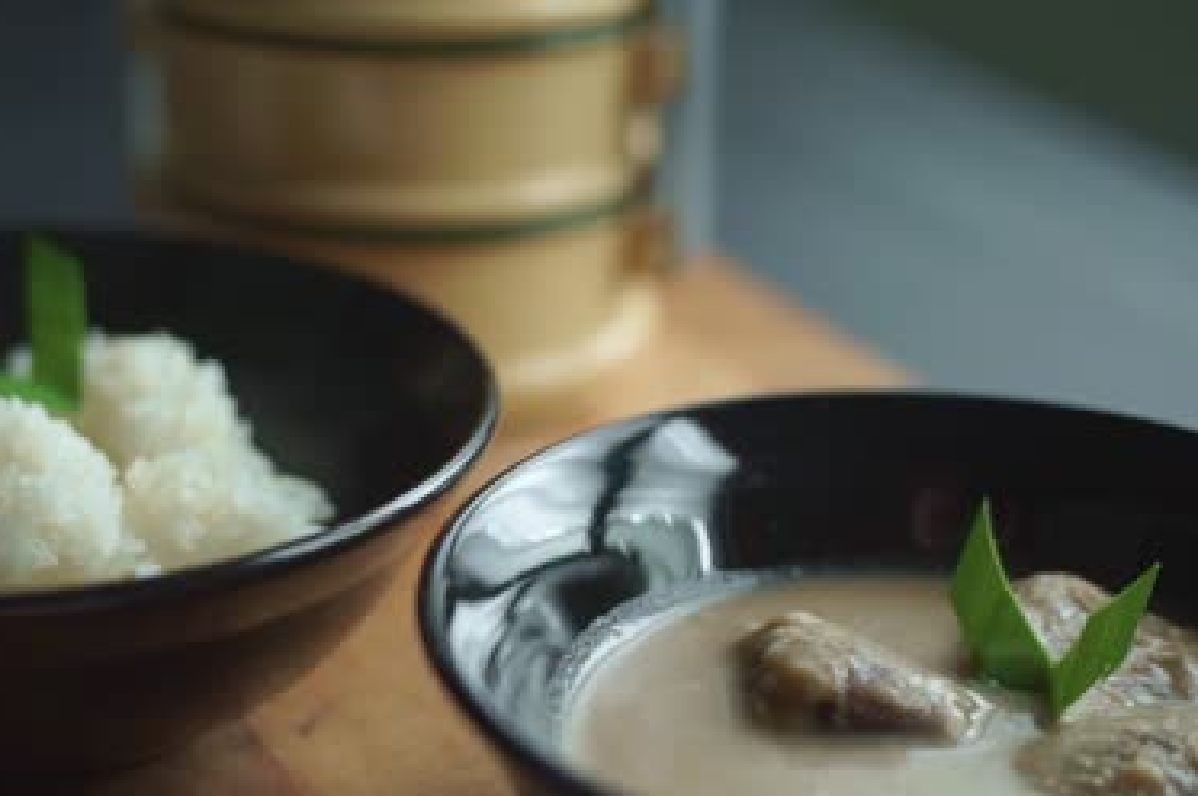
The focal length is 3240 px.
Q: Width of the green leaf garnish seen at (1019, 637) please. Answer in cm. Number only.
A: 3.6
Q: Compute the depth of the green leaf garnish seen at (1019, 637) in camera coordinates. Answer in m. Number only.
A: 0.614
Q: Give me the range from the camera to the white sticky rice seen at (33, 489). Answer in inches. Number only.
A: 25.0
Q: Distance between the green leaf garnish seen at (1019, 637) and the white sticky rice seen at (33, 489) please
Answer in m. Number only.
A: 0.193
